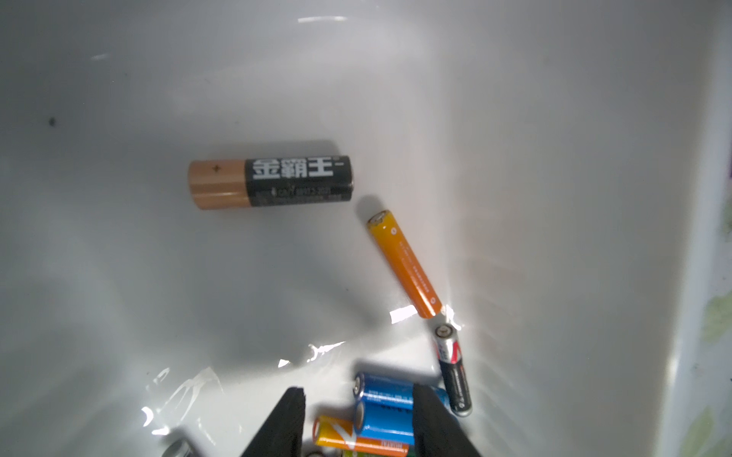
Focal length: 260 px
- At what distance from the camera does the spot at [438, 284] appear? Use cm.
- Looks like 10.6 cm.
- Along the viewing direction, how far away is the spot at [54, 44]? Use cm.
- Approximately 6.9 cm.
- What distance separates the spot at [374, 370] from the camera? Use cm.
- The camera is 11.1 cm from the spot at [374, 370].
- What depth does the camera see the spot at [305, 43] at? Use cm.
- About 7.6 cm from the camera.
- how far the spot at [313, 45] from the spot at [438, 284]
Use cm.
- Estimated: 9.0 cm.
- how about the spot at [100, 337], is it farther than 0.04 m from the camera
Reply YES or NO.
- YES.
